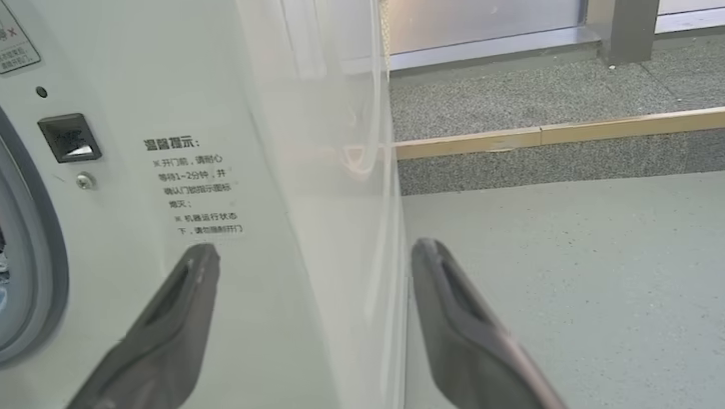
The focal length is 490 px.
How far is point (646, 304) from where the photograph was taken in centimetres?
70.7

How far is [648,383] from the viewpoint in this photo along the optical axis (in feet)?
2.011

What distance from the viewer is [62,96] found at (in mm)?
198

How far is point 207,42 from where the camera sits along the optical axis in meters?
0.162

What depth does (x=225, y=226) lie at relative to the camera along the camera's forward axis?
20.7 centimetres

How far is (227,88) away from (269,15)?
3.4 centimetres

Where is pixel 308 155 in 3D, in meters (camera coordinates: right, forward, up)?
(-0.026, 0.230, 0.023)

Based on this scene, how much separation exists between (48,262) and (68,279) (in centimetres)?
1.7

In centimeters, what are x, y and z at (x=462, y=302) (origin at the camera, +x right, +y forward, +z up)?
(1.7, 9.0, -1.7)

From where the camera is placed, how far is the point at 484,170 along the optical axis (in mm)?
943

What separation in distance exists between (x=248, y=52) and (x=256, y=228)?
0.075 m

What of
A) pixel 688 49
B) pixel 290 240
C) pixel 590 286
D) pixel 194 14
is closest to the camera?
pixel 194 14

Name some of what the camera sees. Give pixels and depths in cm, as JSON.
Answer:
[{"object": "wooden strip", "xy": [676, 119], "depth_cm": 86.5}]

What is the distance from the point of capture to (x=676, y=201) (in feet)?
2.843

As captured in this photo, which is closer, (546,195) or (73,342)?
(73,342)

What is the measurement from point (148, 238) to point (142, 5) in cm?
12.2

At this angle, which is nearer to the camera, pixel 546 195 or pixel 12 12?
pixel 12 12

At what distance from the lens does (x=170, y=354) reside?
7.8 cm
